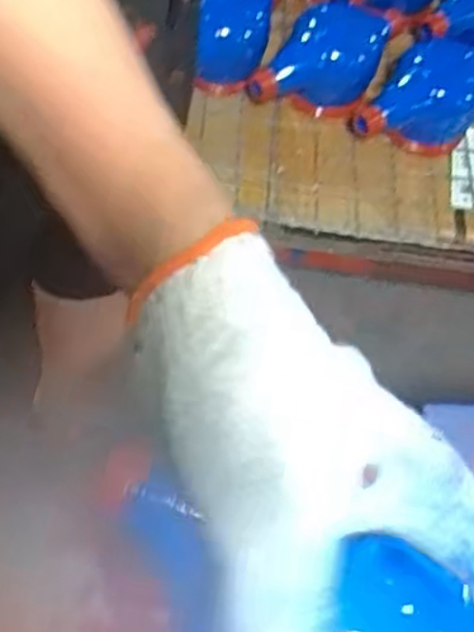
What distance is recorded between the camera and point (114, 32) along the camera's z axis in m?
0.27

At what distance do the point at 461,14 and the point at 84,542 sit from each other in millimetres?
581

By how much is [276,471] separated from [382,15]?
62.7 cm

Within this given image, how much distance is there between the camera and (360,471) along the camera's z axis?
22.8 cm

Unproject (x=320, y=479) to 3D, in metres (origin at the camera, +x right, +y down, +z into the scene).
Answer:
(0.021, 0.042, 0.221)

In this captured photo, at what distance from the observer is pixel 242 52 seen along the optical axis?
708mm

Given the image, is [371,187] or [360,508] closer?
[360,508]

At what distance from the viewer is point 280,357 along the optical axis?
9.19 inches

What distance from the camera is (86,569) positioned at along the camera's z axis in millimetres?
661

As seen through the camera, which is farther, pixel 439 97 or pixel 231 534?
pixel 439 97

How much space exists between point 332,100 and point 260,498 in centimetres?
58.4

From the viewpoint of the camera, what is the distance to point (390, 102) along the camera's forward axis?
2.326 ft

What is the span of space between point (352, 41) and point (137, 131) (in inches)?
19.20

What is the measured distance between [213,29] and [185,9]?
0.30 metres

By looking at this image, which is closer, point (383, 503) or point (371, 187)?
point (383, 503)

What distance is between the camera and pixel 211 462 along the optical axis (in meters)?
0.22

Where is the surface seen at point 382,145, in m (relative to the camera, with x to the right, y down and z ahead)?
(0.131, -0.155, 0.743)

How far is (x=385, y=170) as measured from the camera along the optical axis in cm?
74.2

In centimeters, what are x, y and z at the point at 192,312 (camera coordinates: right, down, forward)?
(-1.3, -0.1, 23.4)

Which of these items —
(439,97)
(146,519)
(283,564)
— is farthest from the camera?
(439,97)

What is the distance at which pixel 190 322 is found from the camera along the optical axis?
233mm

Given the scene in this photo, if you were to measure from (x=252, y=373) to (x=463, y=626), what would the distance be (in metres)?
0.09

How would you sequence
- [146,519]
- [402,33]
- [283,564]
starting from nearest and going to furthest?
[283,564], [146,519], [402,33]
